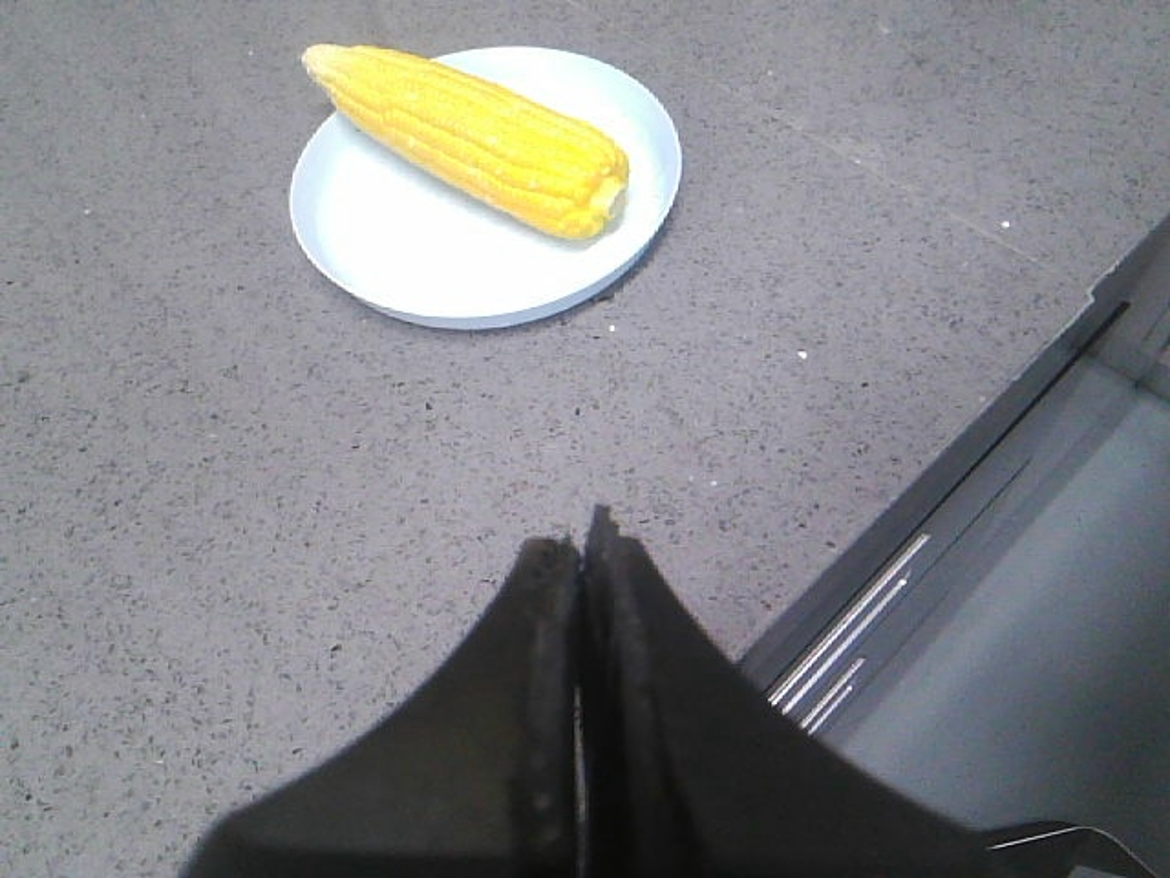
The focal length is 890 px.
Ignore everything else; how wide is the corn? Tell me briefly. Around 4.9 cm across.
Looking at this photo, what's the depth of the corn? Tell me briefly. Depth: 39.2 cm.
